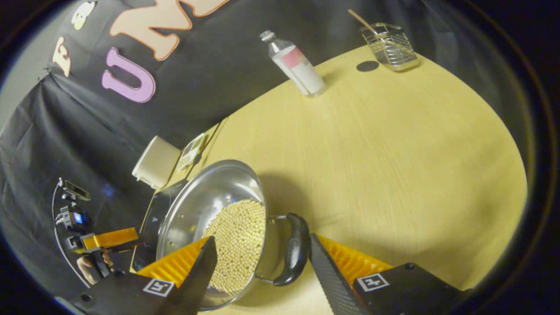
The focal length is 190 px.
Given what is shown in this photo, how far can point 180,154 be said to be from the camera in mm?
816

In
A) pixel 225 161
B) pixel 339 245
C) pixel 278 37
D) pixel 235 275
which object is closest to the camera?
pixel 339 245

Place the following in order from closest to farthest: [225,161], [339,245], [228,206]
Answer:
[339,245] < [225,161] < [228,206]

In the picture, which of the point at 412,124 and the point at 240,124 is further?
the point at 240,124

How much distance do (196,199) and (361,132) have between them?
32.0 cm

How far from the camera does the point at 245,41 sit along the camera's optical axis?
1.378 feet

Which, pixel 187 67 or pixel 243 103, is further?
pixel 243 103

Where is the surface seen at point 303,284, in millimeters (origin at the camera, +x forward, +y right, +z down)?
(162, 32, 164)

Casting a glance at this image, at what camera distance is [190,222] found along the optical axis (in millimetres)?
315

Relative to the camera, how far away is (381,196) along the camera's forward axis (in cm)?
18.4

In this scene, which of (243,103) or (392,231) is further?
(243,103)

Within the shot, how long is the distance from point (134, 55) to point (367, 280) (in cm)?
82.2

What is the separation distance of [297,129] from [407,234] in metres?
0.29

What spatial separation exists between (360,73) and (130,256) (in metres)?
1.34

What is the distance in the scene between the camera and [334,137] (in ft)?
0.94

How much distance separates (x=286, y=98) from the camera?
0.47 m

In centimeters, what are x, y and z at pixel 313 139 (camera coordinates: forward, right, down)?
(31.2, 5.9, -3.5)

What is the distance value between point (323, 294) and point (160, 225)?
0.43 metres

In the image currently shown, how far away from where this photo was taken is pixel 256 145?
1.360 feet

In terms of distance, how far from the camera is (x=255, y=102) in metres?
0.59

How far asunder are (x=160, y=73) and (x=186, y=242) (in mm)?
638

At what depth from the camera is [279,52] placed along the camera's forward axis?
309 millimetres

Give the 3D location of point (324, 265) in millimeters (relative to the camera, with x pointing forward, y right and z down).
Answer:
(97, 32, 79)
